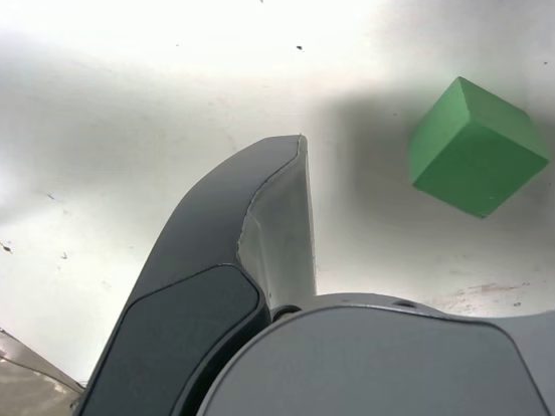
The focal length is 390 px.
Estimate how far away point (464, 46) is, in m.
0.173
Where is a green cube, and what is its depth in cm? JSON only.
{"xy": [478, 147], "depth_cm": 15.6}
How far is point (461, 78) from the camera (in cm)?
18.0
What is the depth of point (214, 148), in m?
0.235
